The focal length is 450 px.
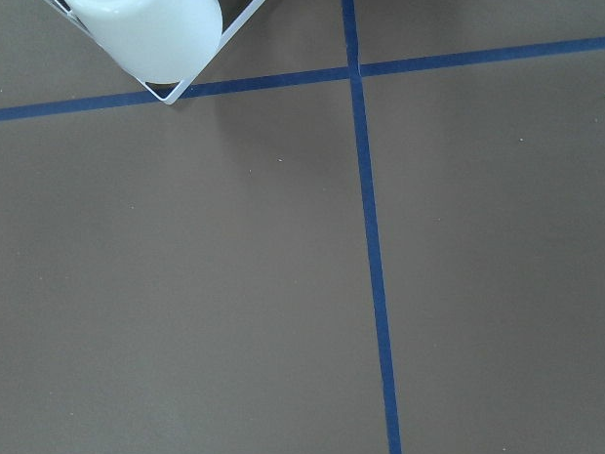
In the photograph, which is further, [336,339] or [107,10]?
[336,339]

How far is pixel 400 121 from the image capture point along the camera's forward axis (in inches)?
14.32

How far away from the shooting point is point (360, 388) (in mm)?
372

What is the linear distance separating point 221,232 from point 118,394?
161mm

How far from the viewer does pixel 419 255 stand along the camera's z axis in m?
0.367

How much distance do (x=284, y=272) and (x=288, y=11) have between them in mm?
210

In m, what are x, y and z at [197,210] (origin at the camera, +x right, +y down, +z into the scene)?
(-0.086, -0.014, 0.370)

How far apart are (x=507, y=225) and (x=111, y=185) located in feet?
1.058

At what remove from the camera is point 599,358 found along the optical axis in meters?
0.367

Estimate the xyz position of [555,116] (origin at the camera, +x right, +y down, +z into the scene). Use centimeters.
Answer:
(20.1, -8.8, 36.1)

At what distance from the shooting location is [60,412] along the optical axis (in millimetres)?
379

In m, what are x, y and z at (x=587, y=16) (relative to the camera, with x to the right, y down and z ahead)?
(0.225, -0.166, 0.357)

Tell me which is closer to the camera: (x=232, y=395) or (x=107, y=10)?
(x=107, y=10)

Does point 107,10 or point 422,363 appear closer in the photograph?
point 107,10

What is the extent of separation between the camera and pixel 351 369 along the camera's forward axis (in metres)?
0.372

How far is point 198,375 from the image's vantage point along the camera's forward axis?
375mm

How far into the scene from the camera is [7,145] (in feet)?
1.219

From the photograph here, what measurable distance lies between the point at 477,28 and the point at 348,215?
179 millimetres

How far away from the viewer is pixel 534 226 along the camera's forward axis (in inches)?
14.34

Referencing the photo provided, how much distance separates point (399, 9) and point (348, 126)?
3.95 inches

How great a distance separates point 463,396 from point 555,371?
7.7 cm
